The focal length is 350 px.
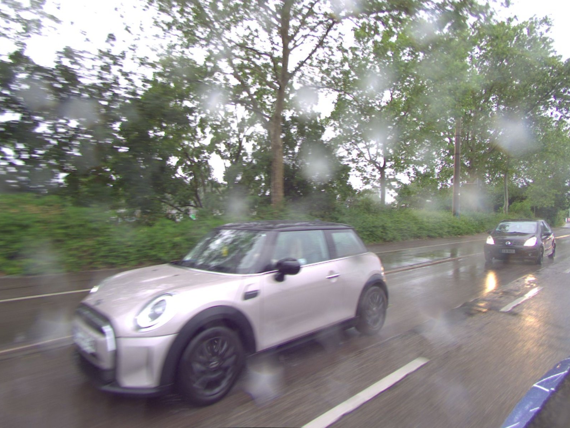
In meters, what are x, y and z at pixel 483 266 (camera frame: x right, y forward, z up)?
(5.87, 10.98, -1.50)

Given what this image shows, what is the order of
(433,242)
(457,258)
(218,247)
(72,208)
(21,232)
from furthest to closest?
(433,242)
(457,258)
(72,208)
(21,232)
(218,247)

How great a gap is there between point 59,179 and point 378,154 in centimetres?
1758

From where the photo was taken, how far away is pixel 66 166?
10828mm

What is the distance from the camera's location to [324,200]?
1568 cm

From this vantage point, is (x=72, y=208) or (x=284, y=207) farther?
(x=284, y=207)

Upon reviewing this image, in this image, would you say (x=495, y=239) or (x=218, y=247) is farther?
(x=495, y=239)

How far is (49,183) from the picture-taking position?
35.0 feet

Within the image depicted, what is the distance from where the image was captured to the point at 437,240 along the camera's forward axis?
19.3 meters

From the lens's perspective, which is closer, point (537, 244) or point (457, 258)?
point (537, 244)

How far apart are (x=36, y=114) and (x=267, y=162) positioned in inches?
317

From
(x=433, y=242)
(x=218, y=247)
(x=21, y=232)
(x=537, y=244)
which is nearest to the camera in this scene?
(x=218, y=247)

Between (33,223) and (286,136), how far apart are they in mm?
10796

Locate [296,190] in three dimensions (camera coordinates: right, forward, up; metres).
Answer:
(0.50, 15.62, 0.98)

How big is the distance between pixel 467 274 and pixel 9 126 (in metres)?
12.4

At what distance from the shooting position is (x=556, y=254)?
13458 mm

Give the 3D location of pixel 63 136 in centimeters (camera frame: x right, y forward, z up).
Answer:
(-628, 962, 212)

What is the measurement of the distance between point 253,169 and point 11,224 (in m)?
8.58

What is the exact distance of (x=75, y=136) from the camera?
9.66m

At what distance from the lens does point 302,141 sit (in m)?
14.8

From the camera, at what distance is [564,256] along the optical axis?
13257 mm

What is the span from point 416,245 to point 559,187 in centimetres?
4545

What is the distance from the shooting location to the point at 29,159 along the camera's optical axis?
31.1 ft
